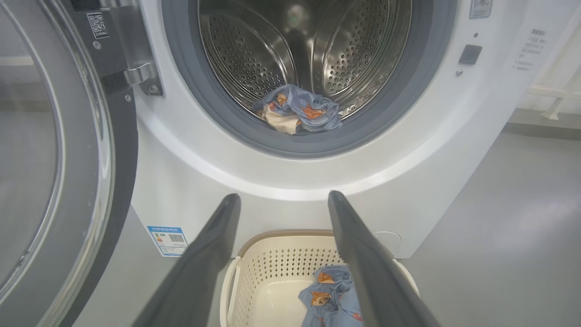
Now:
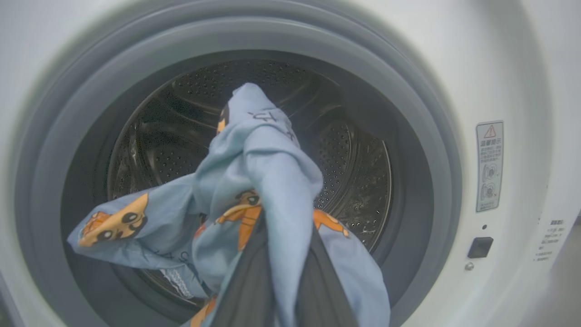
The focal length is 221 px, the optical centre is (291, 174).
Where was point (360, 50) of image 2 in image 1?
out of view
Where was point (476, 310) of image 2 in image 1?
[461, 112]
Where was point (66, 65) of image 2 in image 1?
out of view
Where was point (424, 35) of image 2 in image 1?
out of view
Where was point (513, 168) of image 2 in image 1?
out of view
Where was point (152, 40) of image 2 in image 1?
out of view
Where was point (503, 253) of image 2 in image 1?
[489, 62]
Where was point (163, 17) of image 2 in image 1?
out of view
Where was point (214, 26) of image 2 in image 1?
out of view
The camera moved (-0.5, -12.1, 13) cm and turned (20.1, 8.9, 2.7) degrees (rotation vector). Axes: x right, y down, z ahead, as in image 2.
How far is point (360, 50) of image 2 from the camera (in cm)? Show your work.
Match in image 1: out of view, so can't triangulate
Depth by eye ≈ 12.3 cm
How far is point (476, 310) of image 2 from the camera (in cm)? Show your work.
Match in image 1: (461, 112)
Lens distortion: too large to triangulate
Depth by eye ≈ 21.4 cm
